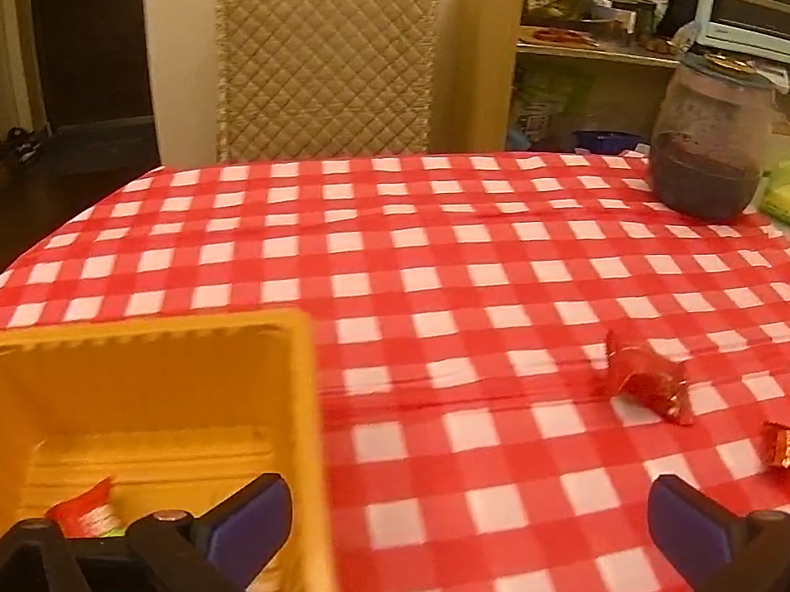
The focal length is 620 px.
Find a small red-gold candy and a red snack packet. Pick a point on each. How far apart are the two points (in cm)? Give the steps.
Small red-gold candy: pixel (786, 446), depth: about 34.9 cm
Red snack packet: pixel (643, 376), depth: about 37.0 cm
Gap in the image plane: about 10.3 cm
Depth gap = 37.0 - 34.9 = 2.1 cm
Straight-line distance = sqrt(gap in the image plane^2 + depth gap^2) = sqrt(10.3^2 + 2.1^2) = 10.5 cm
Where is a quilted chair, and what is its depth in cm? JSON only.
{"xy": [325, 48], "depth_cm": 107.3}
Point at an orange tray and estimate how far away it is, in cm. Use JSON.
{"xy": [139, 347], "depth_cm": 30.6}
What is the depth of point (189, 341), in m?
0.313
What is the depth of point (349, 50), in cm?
108.8
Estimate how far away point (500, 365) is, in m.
0.407
